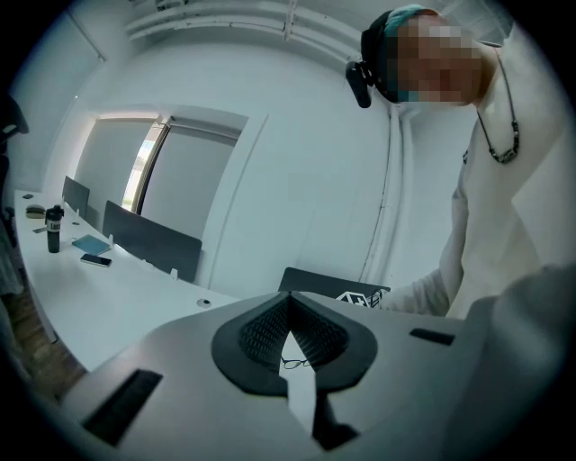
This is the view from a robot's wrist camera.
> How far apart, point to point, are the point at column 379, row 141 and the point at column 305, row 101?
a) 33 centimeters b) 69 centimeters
b) 69 centimeters
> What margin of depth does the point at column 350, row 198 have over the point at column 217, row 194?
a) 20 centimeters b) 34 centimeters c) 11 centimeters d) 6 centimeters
a) 20 centimeters
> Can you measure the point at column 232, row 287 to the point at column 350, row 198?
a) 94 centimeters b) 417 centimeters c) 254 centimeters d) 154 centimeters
a) 94 centimeters
